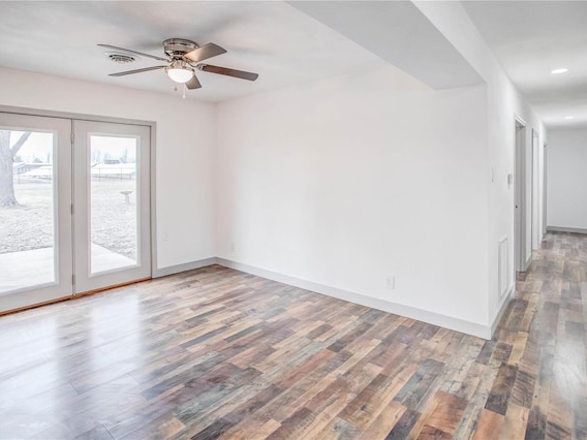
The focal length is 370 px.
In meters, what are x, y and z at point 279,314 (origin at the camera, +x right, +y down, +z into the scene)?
(-0.14, 0.97, 3.85)

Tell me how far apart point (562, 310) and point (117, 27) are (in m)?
4.89

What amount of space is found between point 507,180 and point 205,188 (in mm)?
4118

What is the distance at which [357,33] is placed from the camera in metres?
2.07

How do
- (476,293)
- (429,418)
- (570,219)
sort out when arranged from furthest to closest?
(570,219) → (476,293) → (429,418)

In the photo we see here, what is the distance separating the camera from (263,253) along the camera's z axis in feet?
17.2

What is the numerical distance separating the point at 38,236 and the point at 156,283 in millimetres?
1445

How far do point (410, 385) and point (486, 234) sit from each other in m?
1.52

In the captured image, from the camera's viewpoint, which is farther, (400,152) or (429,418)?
(400,152)

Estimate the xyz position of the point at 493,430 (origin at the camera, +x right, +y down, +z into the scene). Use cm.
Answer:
(110, 116, 204)

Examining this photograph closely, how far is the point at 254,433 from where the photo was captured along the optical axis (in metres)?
2.07

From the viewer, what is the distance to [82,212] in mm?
4559

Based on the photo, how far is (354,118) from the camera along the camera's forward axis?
4038 mm

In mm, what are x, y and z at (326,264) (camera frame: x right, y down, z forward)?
(390, 536, 4458)

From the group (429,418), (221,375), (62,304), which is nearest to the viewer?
(429,418)

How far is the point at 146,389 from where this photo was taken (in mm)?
2506

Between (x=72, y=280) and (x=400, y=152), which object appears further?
(x=72, y=280)

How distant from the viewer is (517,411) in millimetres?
2204

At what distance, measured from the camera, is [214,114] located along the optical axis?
5826 millimetres

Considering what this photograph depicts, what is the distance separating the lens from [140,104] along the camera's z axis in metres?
4.92

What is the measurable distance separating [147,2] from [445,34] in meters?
1.88

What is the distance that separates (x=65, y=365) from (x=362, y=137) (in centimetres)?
335
